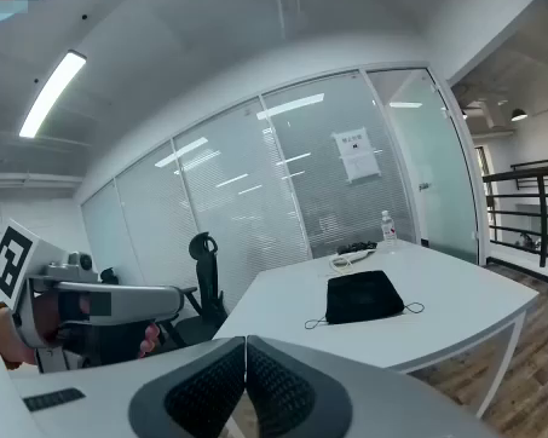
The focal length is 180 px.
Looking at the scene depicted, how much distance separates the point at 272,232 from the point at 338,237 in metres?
0.62

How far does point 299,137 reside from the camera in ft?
5.69

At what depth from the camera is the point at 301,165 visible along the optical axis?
1.74 m

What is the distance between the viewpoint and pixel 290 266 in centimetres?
122.6

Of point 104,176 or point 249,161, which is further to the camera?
point 104,176

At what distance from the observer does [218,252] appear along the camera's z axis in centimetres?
185.1

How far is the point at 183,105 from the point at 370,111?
6.593ft

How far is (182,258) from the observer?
1.90 m

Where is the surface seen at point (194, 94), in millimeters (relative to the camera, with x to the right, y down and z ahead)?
(-873, -1494, 1867)

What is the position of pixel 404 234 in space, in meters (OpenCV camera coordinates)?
(1.277, 0.106, 1.629)

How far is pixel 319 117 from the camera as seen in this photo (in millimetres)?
1705

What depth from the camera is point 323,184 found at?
5.626 ft

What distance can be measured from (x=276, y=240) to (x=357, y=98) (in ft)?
5.34

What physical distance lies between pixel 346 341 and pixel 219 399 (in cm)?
42.5

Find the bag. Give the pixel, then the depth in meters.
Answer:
[363, 297], 0.551 meters

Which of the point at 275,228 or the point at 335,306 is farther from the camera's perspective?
the point at 275,228

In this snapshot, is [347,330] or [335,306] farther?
[335,306]

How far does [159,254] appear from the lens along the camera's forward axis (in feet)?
6.38
